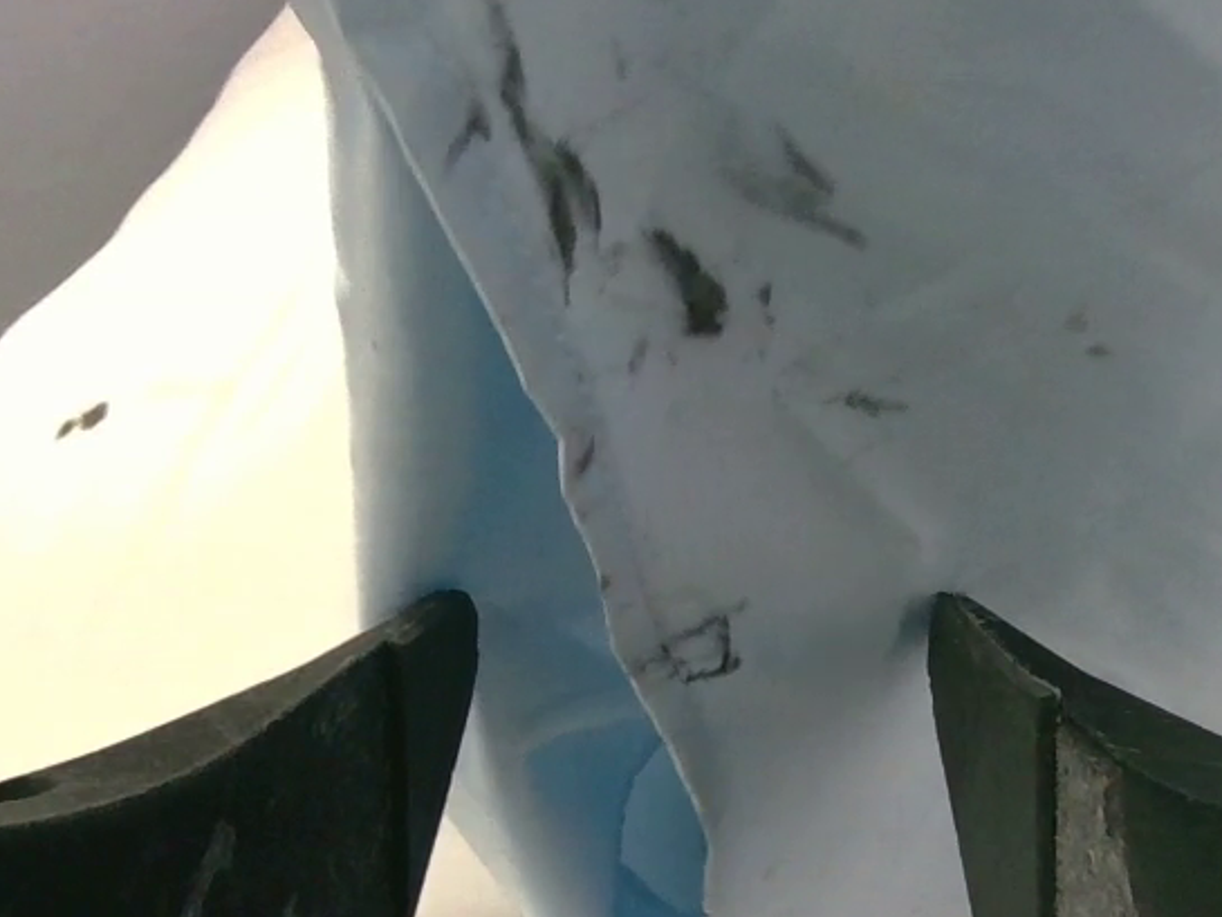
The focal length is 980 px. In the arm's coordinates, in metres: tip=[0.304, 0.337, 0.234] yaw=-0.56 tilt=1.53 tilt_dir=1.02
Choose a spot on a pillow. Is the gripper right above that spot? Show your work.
Pillow: pixel (81, 575)
Where the gripper would land: (697, 624)
Offset right in the picture: about -0.187 m
Offset up in the picture: about 0.069 m
Picture right, in the arm's axes = (cos(yaw), sin(yaw)) = (cos(-0.56), sin(-0.56)) = (0.847, -0.531)
Picture up, in the arm's axes = (-sin(yaw), cos(yaw)) = (0.531, 0.847)
Move = offset right * picture right + offset up * picture up = -0.187 * (0.847, -0.531) + 0.069 * (0.531, 0.847) = (-0.122, 0.158) m
New position = tip + move = (0.304, 0.337) + (-0.122, 0.158) = (0.182, 0.495) m
Distance to move = sqrt((-0.122)^2 + 0.158^2) = 0.200 m
Lined up (within 0.02 m)? 0.200 >= 0.02, so no
